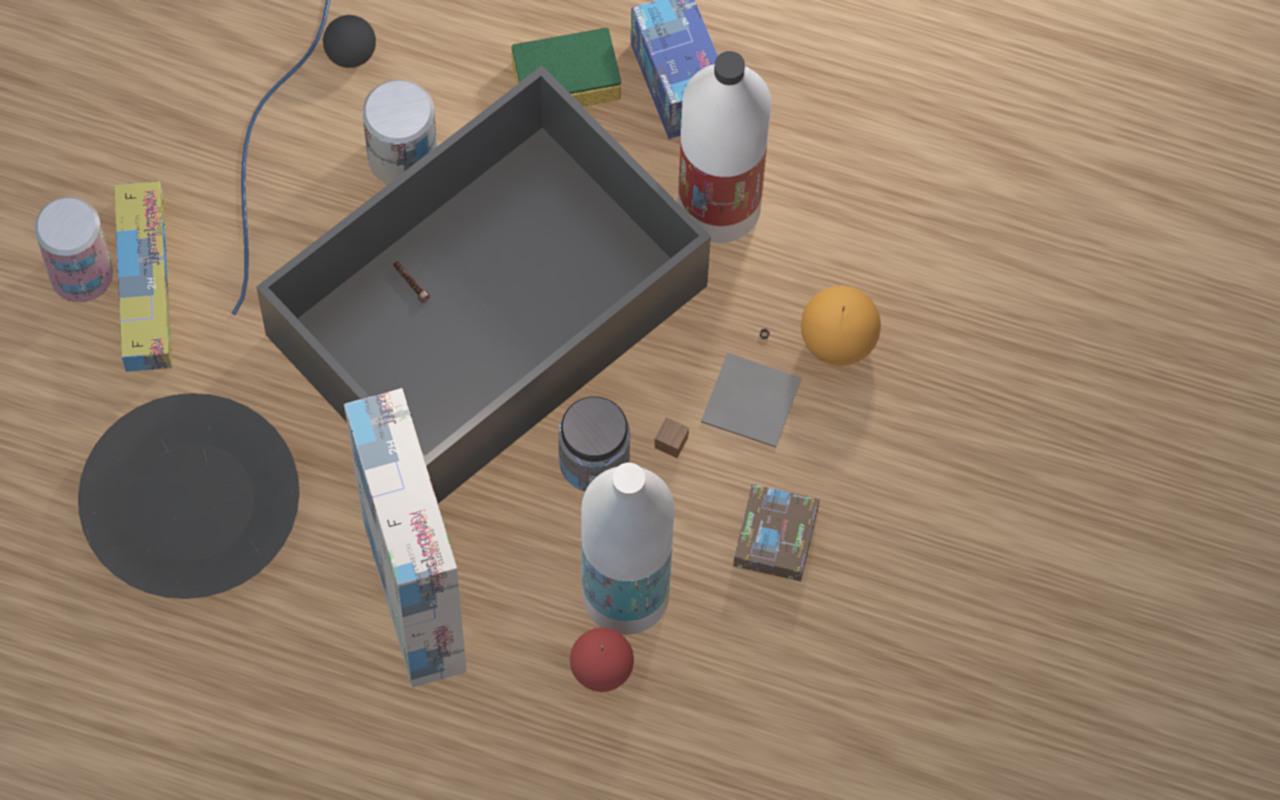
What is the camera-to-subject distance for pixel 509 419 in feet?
12.167

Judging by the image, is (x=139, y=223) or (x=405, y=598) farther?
(x=139, y=223)

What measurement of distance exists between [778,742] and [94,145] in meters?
0.968

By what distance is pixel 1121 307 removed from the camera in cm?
384.1

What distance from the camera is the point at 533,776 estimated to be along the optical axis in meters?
3.634

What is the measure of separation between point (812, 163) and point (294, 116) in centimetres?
55.1

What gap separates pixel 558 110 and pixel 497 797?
722mm

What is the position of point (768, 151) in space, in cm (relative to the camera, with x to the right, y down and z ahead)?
(13.6, -26.3, 390.6)

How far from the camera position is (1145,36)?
156.15 inches

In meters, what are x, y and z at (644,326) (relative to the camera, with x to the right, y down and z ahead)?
(0.005, -0.075, 3.795)

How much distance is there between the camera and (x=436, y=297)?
150.85 inches

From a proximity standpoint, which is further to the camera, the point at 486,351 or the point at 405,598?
the point at 486,351

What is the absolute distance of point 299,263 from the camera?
3.718 metres

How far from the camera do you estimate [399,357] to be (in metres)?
3.804

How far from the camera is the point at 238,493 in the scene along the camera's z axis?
3.742 metres

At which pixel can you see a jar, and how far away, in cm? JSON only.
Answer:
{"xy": [592, 440], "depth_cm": 367.2}

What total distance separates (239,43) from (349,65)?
0.130 m
